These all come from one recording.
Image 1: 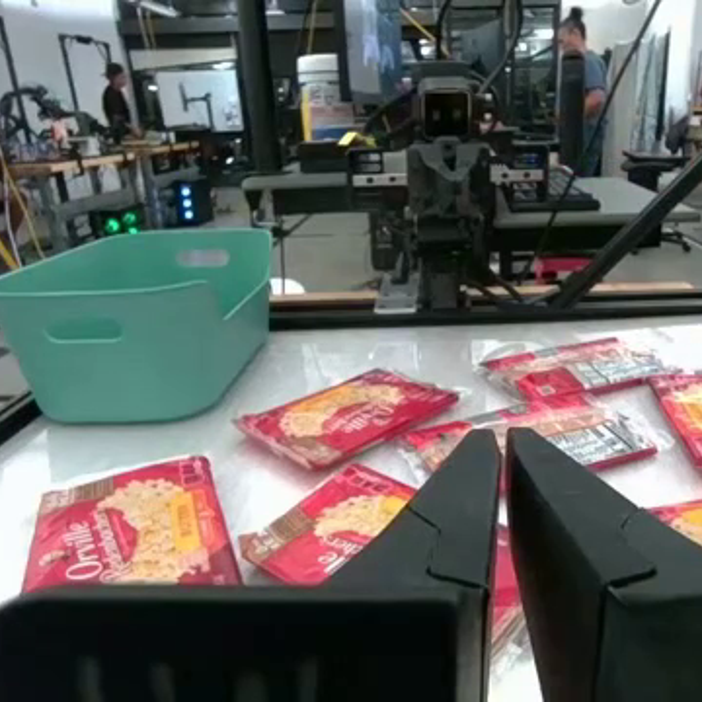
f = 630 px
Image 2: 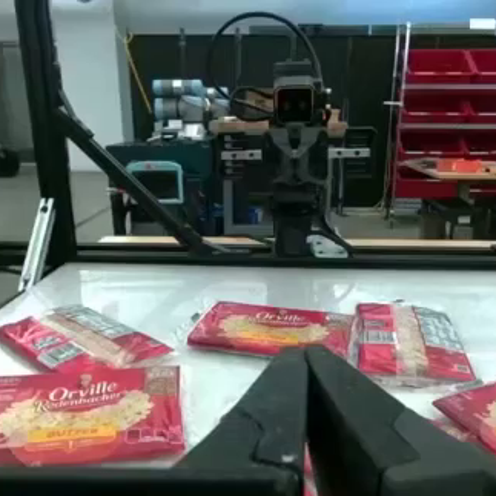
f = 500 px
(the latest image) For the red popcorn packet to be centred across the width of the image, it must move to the right.
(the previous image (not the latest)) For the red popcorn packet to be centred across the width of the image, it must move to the right.
